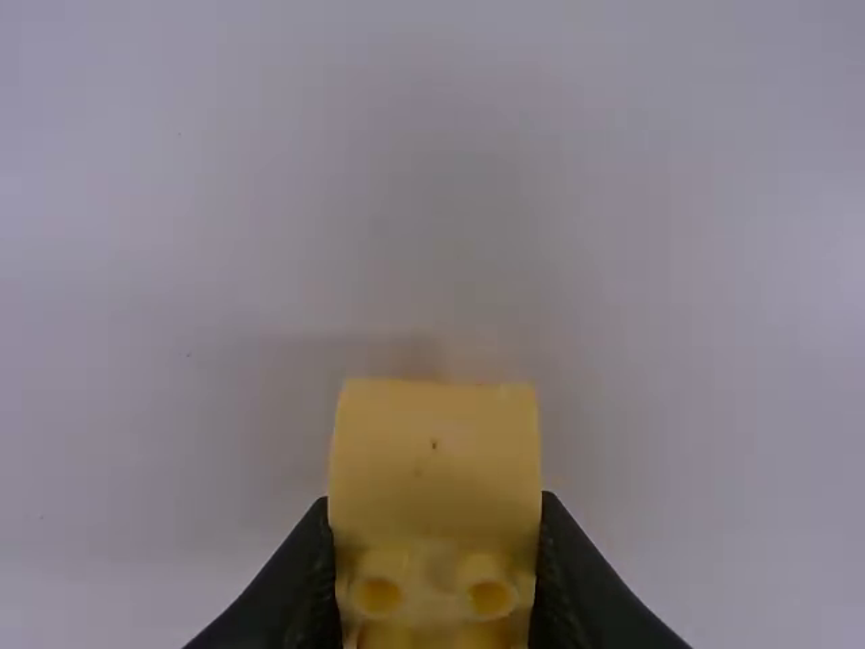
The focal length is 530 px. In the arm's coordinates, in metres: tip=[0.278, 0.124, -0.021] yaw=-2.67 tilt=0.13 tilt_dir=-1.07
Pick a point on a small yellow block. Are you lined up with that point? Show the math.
Small yellow block: pixel (434, 460)
Going straight down, the gripper lands at: (437, 525)
Offset right in the image ≈ -0.001 m
Offset up in the image ≈ 0.021 m
Image right, in the arm's axes = (cos(yaw), sin(yaw)) = (cos(-2.67), sin(-2.67)) = (-0.891, -0.454)
Image up, in the arm's axes = (-sin(yaw), cos(yaw)) = (0.454, -0.891)
Move = offset right * image right + offset up * image up = -0.001 * (-0.891, -0.454) + 0.021 * (0.454, -0.891) = (0.010, -0.018) m
New position = tip + move = (0.278, 0.124) + (0.010, -0.018) = (0.288, 0.106) m
Length of the move = sqrt(0.010^2 + (-0.018)^2) = 0.021 m
Lined up (within 0.02 m)? 0.021 >= 0.02, so no
